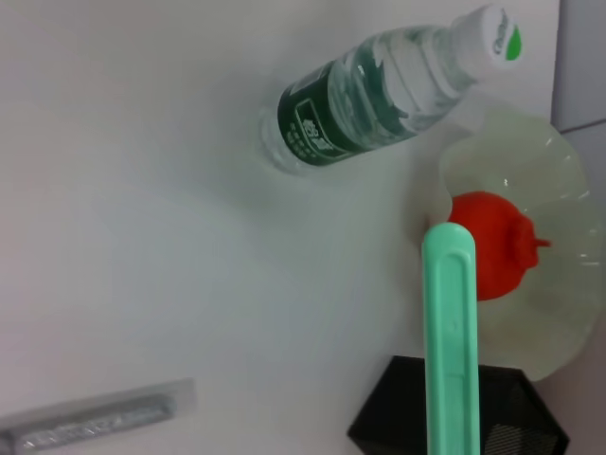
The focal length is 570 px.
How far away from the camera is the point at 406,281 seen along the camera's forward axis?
463 millimetres

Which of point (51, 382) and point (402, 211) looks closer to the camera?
point (51, 382)

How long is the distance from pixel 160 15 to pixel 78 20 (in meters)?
0.052

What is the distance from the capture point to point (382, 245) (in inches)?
17.79

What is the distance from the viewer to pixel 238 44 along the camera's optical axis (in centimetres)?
39.7

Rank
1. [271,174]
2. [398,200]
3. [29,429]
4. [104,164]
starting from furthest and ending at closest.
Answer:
[398,200] > [271,174] > [104,164] > [29,429]

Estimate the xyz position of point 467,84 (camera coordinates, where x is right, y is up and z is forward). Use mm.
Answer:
(79, 72, 288)

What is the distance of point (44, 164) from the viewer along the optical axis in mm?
315

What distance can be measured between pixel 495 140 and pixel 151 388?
0.340 metres

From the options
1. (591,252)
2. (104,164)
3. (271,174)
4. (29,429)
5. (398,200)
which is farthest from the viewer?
(591,252)

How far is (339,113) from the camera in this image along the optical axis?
0.328m

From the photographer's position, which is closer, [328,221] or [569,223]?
[328,221]

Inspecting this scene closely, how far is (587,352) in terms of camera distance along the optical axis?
1.683ft

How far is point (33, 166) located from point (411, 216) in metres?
0.285

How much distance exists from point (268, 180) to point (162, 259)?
9.5 centimetres

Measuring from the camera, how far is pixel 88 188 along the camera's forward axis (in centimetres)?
32.7

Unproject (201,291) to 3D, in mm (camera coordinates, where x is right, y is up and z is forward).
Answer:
(-67, -39, 358)

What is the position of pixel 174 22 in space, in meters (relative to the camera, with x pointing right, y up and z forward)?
(-0.086, 0.133, 0.371)

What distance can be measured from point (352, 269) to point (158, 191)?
0.158m

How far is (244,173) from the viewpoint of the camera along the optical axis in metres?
0.387

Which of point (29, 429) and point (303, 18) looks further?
point (303, 18)

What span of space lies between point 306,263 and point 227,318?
0.239ft

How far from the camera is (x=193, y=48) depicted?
37.7 cm
